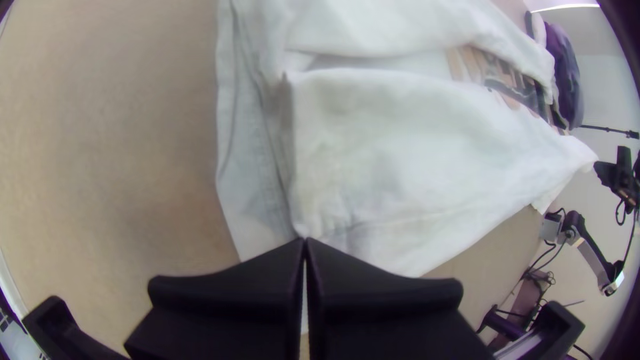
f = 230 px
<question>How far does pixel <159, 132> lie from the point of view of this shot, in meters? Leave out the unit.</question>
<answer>0.093</answer>
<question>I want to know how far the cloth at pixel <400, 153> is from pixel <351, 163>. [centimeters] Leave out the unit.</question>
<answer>3.3</answer>
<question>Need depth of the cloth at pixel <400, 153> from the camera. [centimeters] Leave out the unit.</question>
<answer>12.8</answer>
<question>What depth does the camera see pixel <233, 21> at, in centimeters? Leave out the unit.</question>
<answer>9.1</answer>
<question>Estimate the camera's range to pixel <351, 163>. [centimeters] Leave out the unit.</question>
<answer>12.3</answer>
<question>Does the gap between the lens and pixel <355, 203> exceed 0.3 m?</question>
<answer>no</answer>
